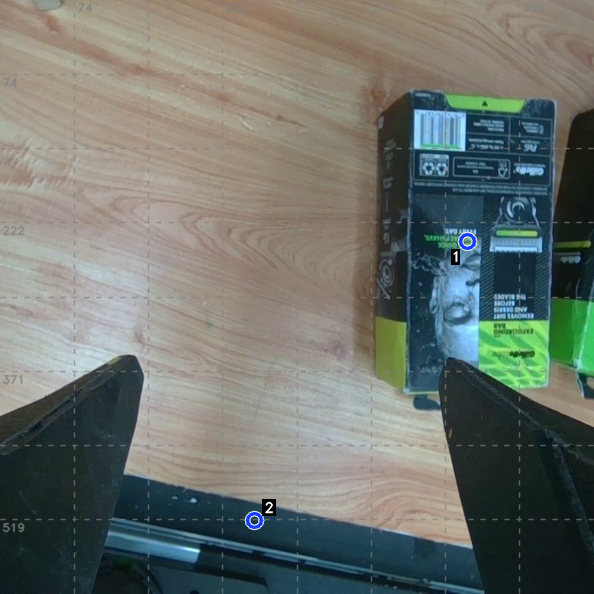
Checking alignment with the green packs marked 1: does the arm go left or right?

right

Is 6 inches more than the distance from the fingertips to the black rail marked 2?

no

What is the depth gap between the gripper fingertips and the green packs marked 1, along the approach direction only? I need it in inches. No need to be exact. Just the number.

6

